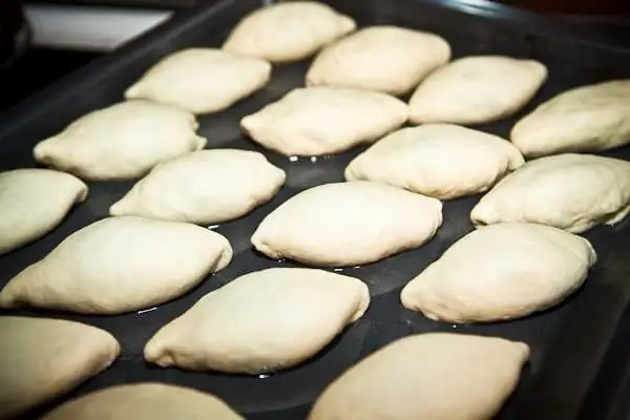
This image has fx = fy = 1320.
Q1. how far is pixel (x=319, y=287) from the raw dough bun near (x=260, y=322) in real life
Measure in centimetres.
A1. ~3.4 centimeters

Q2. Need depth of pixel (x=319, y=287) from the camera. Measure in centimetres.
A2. ~58.8 centimeters

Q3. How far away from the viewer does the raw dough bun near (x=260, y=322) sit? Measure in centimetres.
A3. ~57.1 centimeters

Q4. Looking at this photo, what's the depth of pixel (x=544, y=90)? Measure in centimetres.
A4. ~72.7 centimeters

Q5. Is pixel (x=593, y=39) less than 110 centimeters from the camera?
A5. yes

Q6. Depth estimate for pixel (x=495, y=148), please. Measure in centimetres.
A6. ~66.3 centimeters

